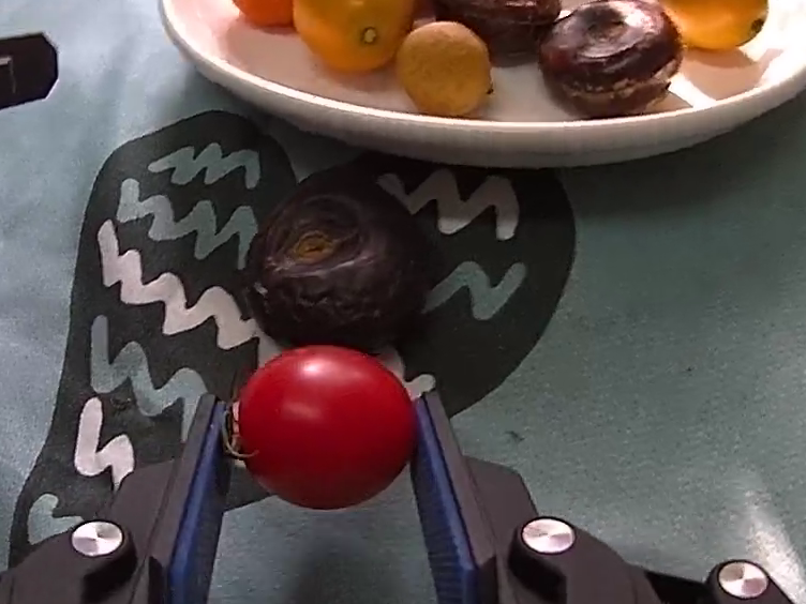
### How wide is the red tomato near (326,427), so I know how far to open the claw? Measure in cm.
3.1

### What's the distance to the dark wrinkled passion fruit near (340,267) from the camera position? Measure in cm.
14.4

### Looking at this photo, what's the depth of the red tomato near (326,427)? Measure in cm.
10.6

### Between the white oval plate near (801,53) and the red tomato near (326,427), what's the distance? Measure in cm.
16.4

